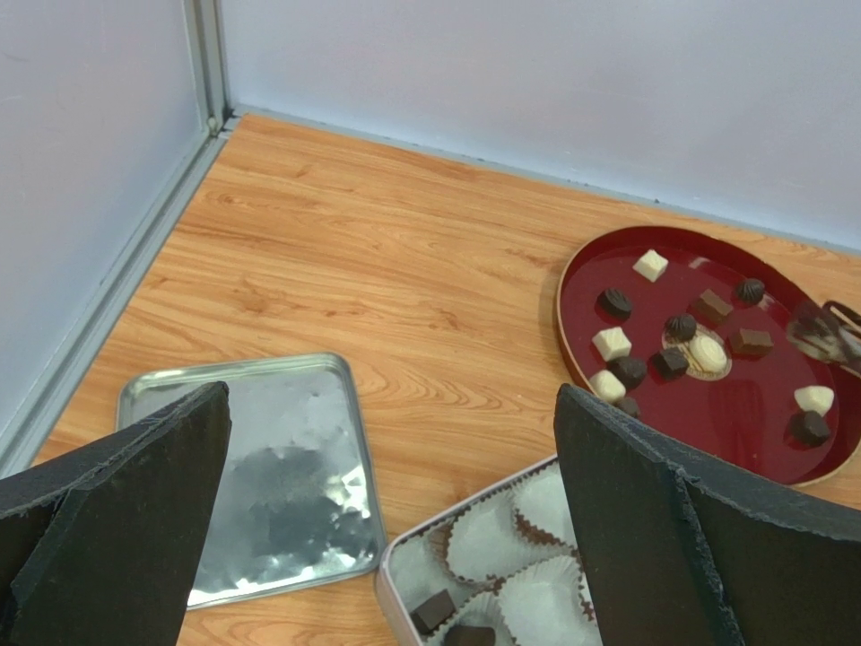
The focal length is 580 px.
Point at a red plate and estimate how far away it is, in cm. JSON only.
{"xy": [727, 415], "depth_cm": 53.2}
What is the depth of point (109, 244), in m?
0.584
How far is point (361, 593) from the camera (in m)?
0.407
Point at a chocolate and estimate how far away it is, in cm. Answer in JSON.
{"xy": [615, 303], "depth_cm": 57.8}
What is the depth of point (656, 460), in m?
0.093
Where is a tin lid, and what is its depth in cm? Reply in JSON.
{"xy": [297, 535], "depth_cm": 42.1}
